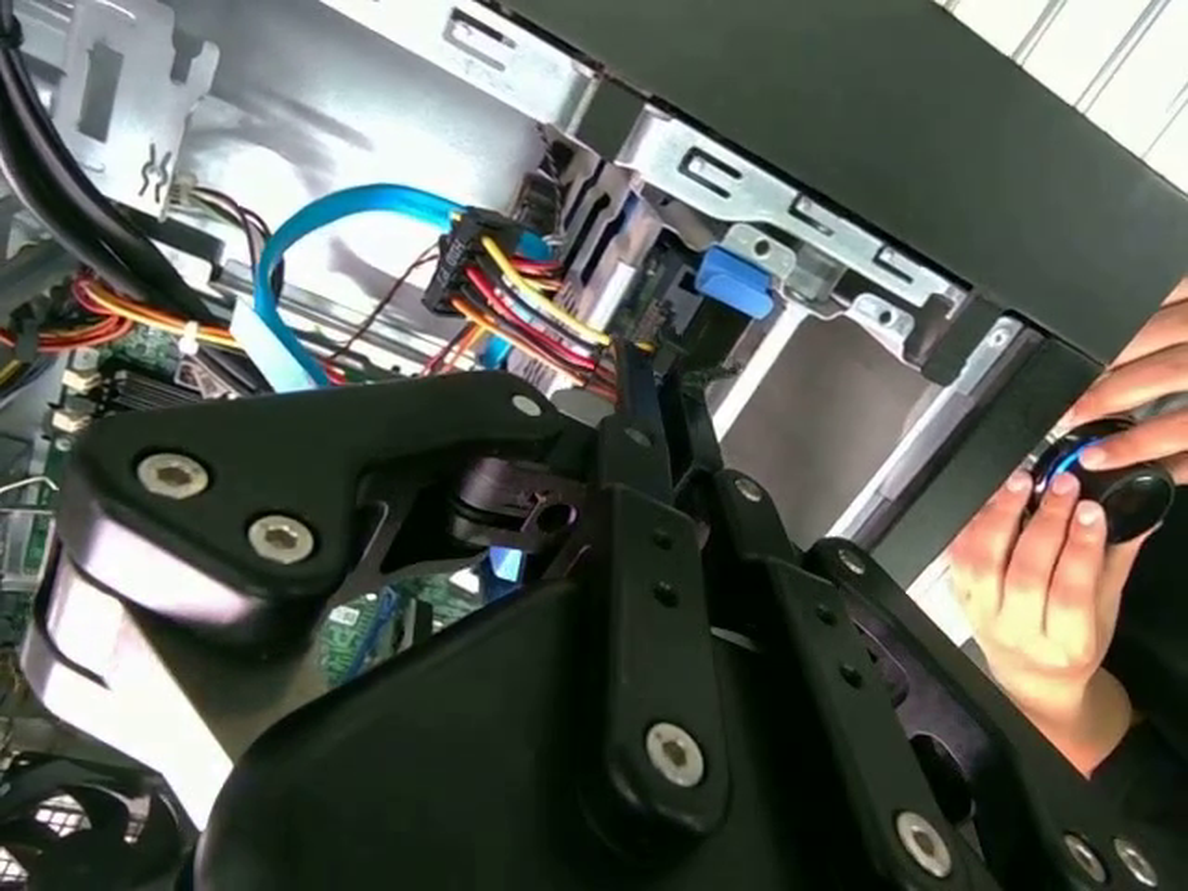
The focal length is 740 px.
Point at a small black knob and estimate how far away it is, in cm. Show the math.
Pixel: (1136, 496)
Endpoints: (1063, 436), (1132, 537)
Size in the image = √((1132 − 1063)² + (537 − 436)²) = 122 px
True size ≈ 6.1 cm
Distance = focal length × true size / size in the image = 740 × 6.1 / 122 = 37.0 cm
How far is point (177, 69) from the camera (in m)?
0.212
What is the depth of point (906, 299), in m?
0.167
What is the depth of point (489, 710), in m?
0.069
